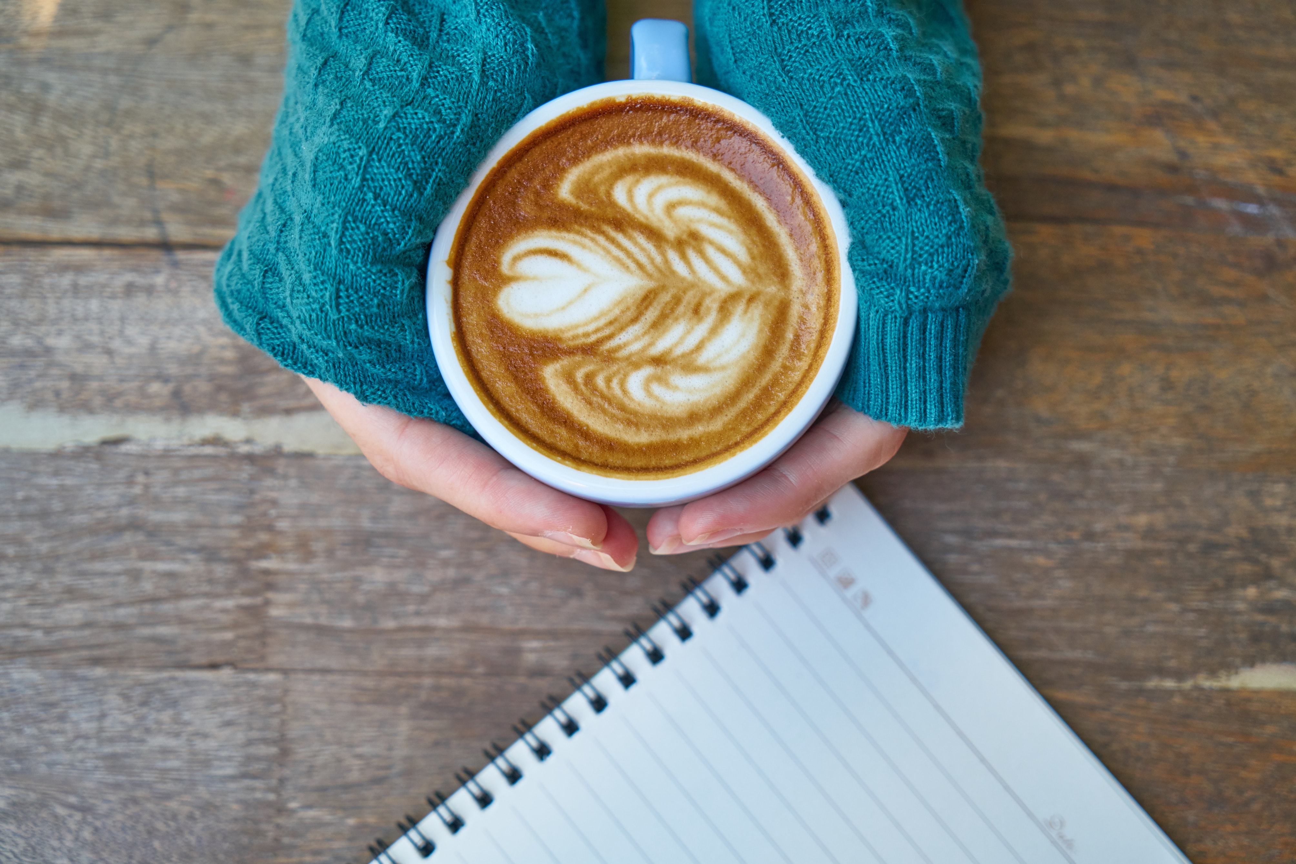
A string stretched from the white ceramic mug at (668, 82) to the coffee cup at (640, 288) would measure 53 millimeters.
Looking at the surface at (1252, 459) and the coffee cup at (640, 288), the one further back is the surface at (1252, 459).
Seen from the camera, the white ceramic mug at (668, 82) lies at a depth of 242 millimeters.
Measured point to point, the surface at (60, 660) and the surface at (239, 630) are 56 millimeters apart.
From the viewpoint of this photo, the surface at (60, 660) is 292 millimeters away.
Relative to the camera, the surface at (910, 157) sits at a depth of 231 millimeters.
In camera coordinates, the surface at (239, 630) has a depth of 291 millimeters.
